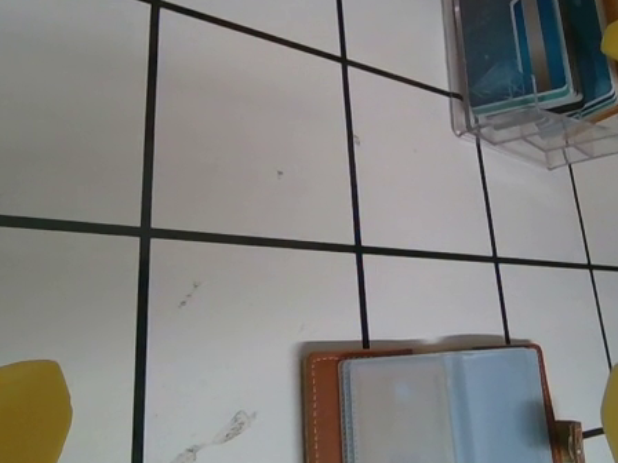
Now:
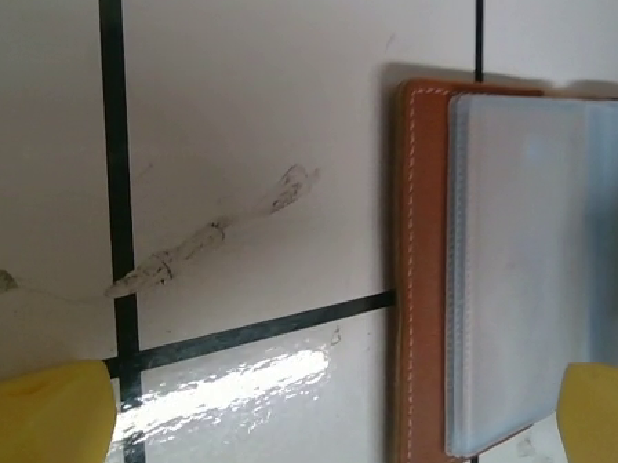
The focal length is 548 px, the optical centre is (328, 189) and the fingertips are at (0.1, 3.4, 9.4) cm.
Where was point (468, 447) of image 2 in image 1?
out of view
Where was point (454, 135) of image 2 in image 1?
[342, 386]
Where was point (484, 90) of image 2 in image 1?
[365, 354]
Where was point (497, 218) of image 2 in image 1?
[378, 440]
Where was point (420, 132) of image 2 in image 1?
[319, 385]
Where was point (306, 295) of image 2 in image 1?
out of view
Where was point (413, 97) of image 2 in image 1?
[313, 363]
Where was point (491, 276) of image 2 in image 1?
out of view
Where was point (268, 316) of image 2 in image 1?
out of view
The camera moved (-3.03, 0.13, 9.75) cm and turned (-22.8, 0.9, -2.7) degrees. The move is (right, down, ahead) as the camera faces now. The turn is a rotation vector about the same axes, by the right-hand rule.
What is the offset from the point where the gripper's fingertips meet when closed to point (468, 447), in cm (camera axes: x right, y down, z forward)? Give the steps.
In image 1: out of view, so can't triangulate
Estimated depth ~ 14.4 cm
Right of the camera = (x - centre x) * depth / focal length = (468 - 328) * 14.4 / 548 = 3.7 cm
Down from the camera = (y - centre y) * depth / focal length = (447 - 189) * 14.4 / 548 = 6.8 cm
From the fingertips = (right, down, depth) - fingertips = (3.7, 6.8, 14.4) - (0.1, 3.4, 9.4) = (3.6, 3.4, 5.0) cm
Is that point where the fingertips would close? no
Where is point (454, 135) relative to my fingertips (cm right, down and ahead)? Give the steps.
In image 1: (342, 386)
Lens distortion: small
Corrected for the turn = (342, 386) rotated by (22.8, -0.9, 2.7) degrees = (329, 160)
Shift in x = 329 - 454 = -125 px
Pixels from centre = 329 - 328 = 1 px
Depth = (focal length * move right - pixels from centre * move ahead) / shift = (548 * (-3.03) - 1 * 9.75) / (-125) = (-1660.44 - 9.75) / (-125) = -1670.19 / (-125) = 13.4 cm
Right of the camera = (x - centre x) * depth / focal length = (454 - 328) * 13.4 / 548 = 3.1 cm
Down from the camera = (y - centre y) * depth / focal length = (135 - 189) * 13.4 / 548 = -1.3 cm
From the fingertips = (right, down, depth) - fingertips = (3.1, -1.3, 13.4) - (0.1, 3.4, 9.4) = (3.0, -4.7, 4.0) cm
Is that point where the fingertips would close? no
